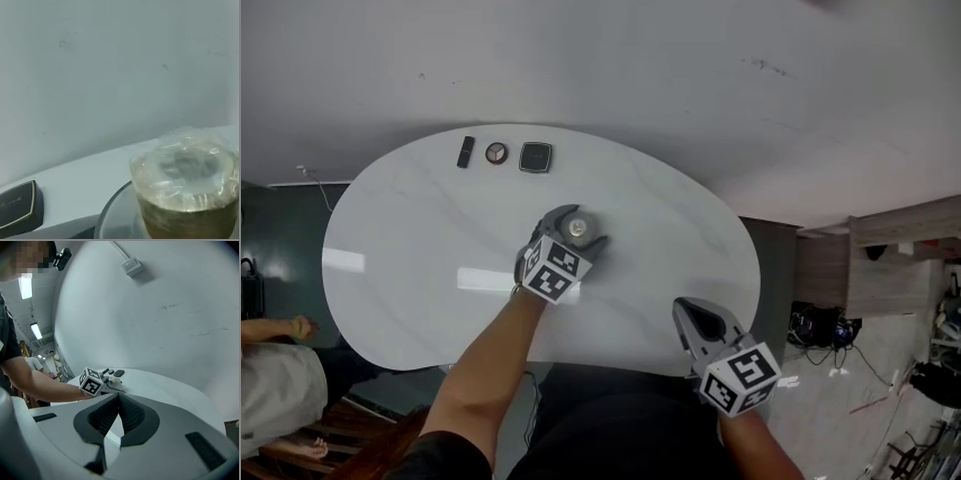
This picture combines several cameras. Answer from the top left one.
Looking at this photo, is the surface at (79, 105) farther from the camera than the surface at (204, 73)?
no
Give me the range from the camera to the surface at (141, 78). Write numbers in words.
twenty-eight centimetres
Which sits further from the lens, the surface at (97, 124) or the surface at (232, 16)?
the surface at (232, 16)
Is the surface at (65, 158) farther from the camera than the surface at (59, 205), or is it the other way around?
the surface at (65, 158)
